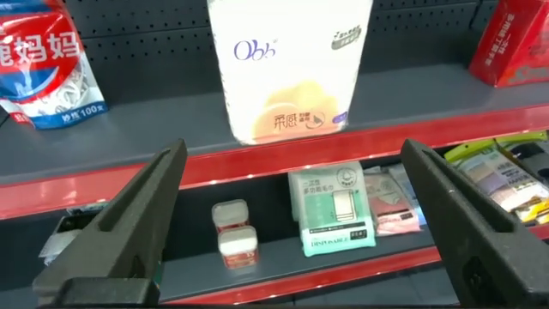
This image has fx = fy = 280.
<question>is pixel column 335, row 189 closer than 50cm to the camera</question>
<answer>No</answer>
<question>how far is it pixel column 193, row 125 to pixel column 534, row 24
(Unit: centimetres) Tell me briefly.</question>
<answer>My estimate is 47.8cm.</answer>
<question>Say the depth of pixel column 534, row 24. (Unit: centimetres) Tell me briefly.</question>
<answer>Its depth is about 36.5cm.</answer>
